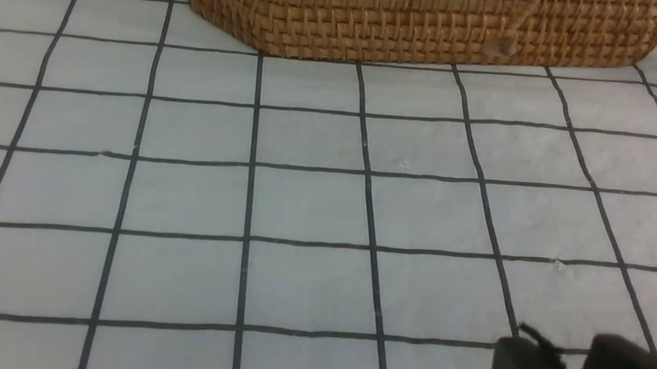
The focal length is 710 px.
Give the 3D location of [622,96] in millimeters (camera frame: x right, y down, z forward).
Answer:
(139, -41, 350)

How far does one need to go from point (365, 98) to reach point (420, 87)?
2.9cm

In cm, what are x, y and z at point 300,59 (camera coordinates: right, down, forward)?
(-1.3, -5.9, 33.9)

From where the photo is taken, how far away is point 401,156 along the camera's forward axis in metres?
0.30

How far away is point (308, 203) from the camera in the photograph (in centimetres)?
27.5

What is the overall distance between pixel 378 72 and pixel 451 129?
48 millimetres

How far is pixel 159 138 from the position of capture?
0.29m

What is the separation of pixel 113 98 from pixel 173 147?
0.04 metres

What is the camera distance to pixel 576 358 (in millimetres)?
241

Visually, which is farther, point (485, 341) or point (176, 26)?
point (176, 26)

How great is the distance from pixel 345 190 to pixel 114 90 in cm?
11.2

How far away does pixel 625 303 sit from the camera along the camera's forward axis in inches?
10.26

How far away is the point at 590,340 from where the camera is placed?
247mm

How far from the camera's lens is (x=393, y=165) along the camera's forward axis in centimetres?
29.5

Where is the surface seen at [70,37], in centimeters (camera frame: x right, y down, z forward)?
(-12.1, -6.9, 33.0)

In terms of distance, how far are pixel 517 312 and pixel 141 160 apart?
6.00 inches

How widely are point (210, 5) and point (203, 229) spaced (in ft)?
0.43

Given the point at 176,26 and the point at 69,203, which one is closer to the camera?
the point at 69,203

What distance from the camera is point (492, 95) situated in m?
0.34

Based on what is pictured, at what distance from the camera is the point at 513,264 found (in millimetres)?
267

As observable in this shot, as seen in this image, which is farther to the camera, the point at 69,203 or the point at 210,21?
the point at 210,21
